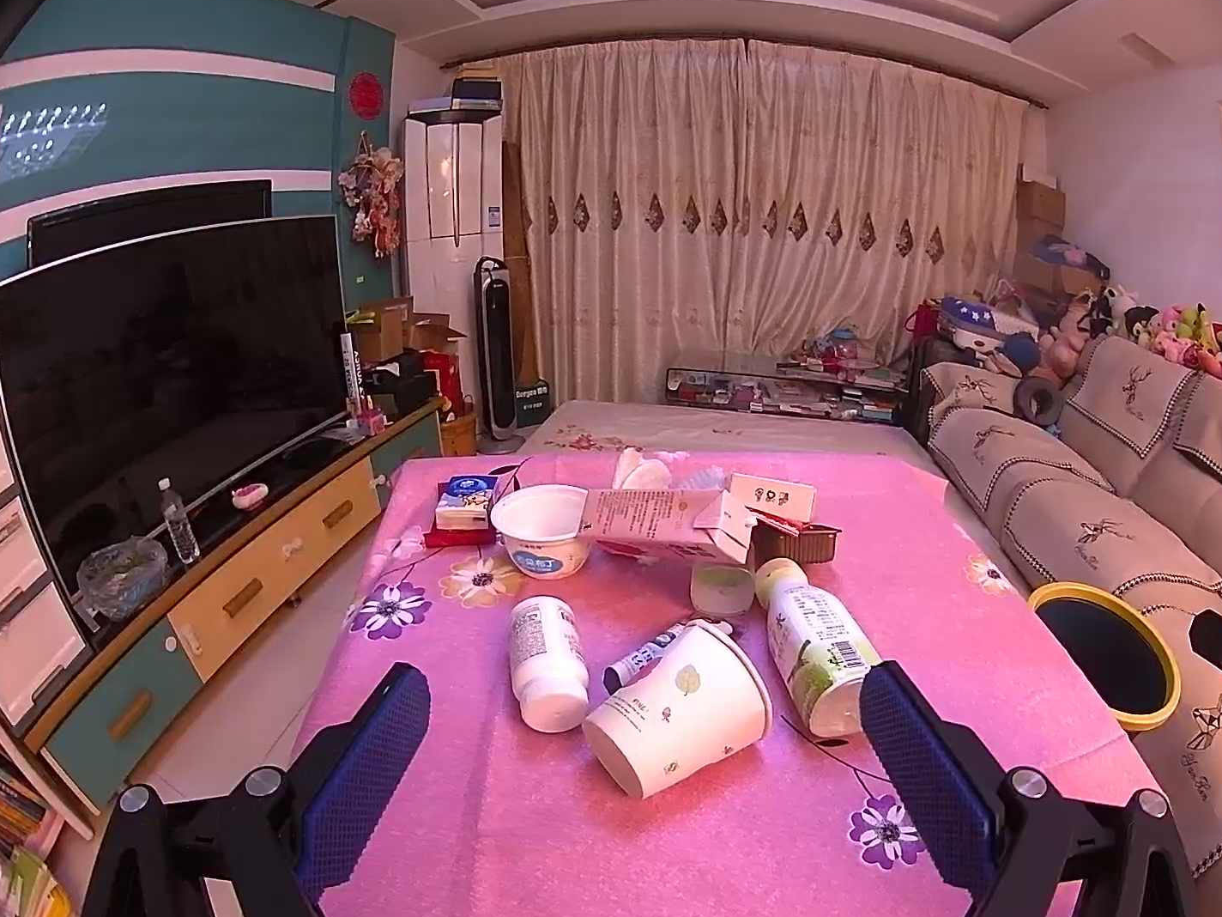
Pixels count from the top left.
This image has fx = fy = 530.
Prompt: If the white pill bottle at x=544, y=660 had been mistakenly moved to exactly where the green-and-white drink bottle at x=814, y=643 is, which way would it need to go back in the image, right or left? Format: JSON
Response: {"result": "left"}

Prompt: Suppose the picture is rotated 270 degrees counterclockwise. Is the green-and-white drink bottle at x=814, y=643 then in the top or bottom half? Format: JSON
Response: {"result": "bottom"}

